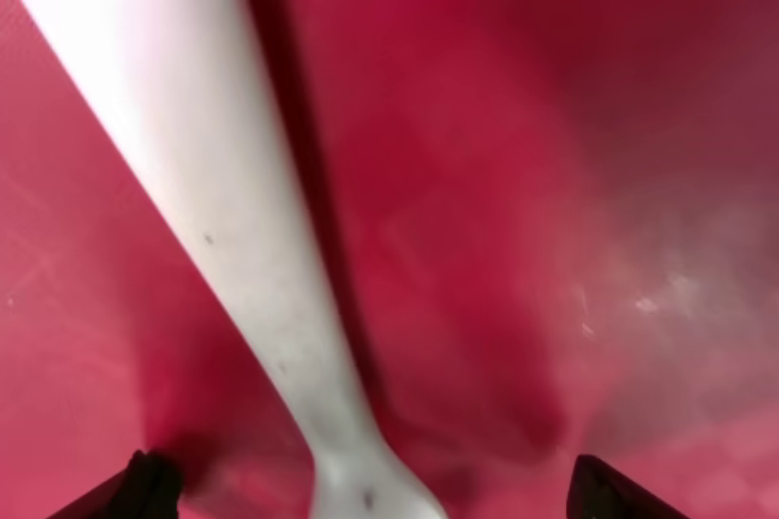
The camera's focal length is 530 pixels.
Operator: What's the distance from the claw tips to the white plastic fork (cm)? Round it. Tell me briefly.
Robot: 7 cm.
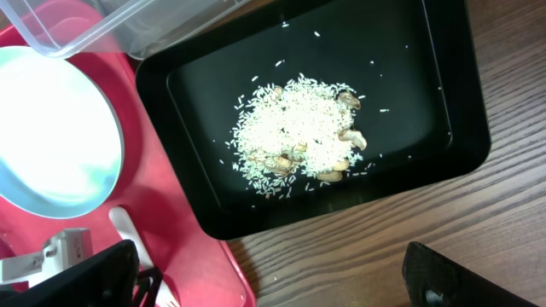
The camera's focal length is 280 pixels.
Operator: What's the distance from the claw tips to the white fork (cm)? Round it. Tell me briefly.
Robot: 29 cm.
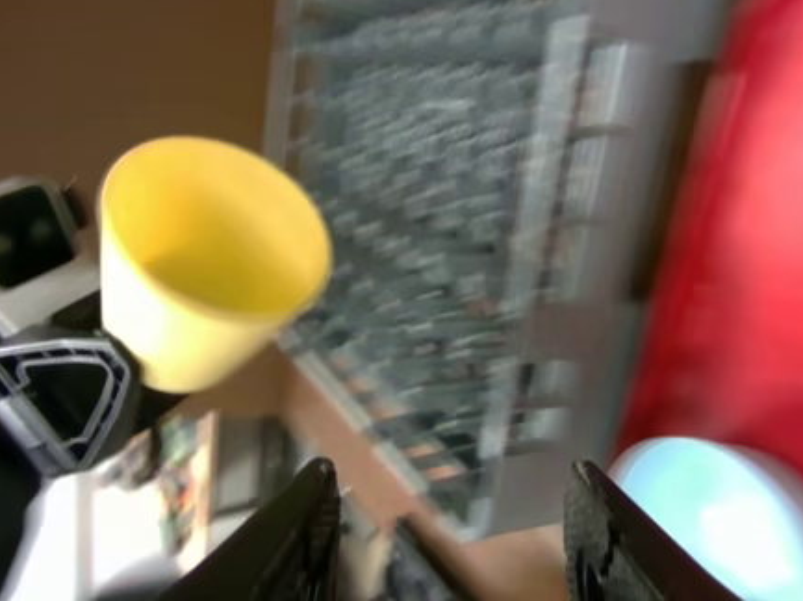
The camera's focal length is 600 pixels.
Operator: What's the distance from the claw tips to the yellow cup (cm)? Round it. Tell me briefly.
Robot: 17 cm.
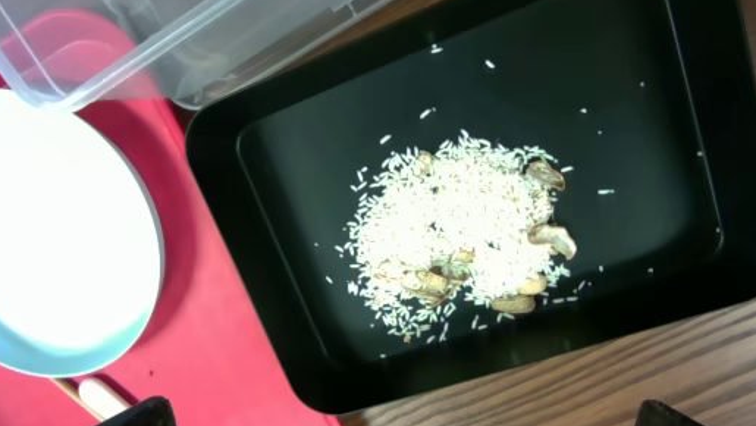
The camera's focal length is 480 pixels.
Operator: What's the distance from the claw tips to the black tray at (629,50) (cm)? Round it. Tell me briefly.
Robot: 24 cm.
